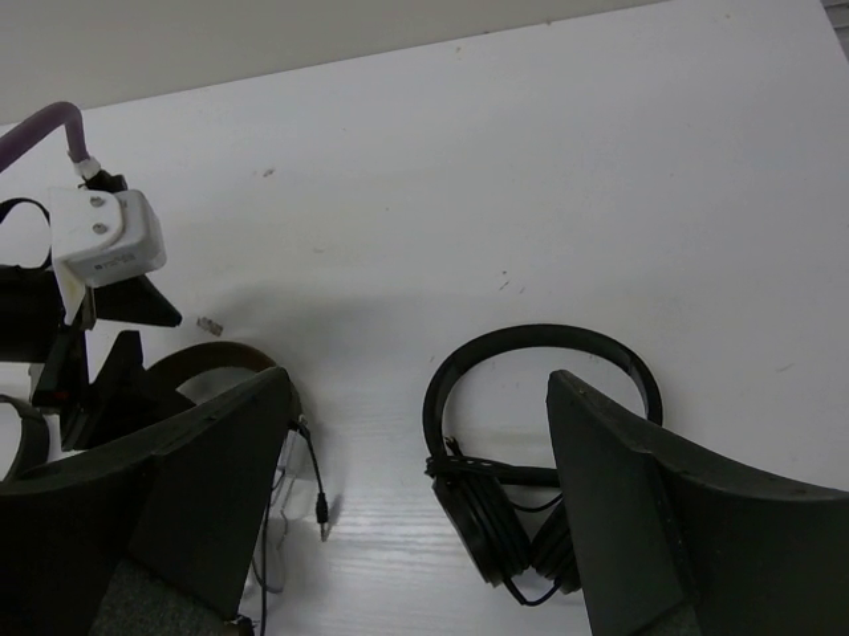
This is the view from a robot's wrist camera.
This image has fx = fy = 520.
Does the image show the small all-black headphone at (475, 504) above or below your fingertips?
below

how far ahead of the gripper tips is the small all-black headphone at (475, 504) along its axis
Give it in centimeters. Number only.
2.4

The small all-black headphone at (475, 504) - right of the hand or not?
yes

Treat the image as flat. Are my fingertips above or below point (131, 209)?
below

